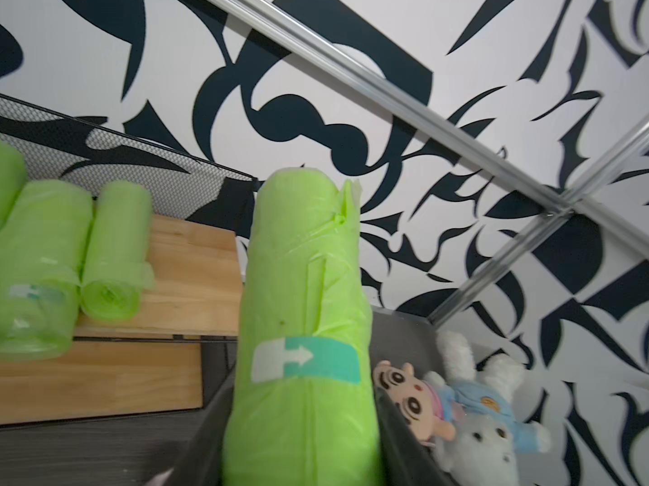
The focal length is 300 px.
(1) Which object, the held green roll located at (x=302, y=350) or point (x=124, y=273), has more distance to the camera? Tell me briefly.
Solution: Point (x=124, y=273).
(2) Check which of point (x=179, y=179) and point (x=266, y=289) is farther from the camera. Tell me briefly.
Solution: The farther one is point (x=179, y=179).
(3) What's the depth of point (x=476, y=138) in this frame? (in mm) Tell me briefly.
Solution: Looks like 579 millimetres.
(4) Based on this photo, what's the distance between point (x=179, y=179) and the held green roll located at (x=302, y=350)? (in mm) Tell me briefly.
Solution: Around 475 millimetres, point to point.
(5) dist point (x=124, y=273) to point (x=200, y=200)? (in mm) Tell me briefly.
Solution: Looks like 295 millimetres.
